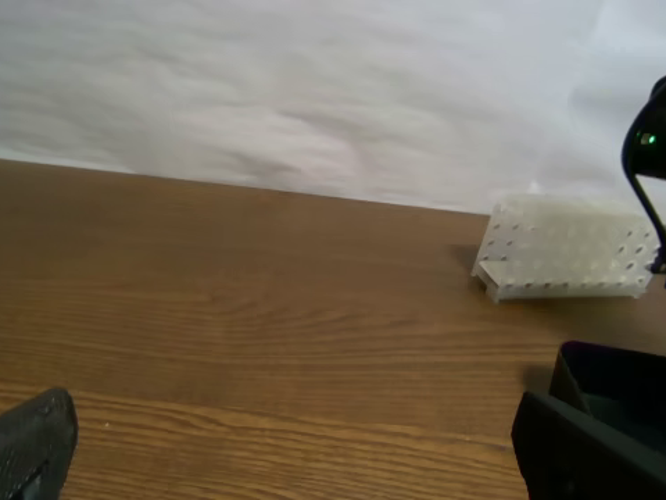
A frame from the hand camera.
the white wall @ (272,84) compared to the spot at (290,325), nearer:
spot at (290,325)
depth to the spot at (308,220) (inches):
23
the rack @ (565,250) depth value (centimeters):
46
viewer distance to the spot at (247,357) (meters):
0.35
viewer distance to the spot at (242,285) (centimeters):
43
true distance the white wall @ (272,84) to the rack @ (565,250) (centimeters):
39
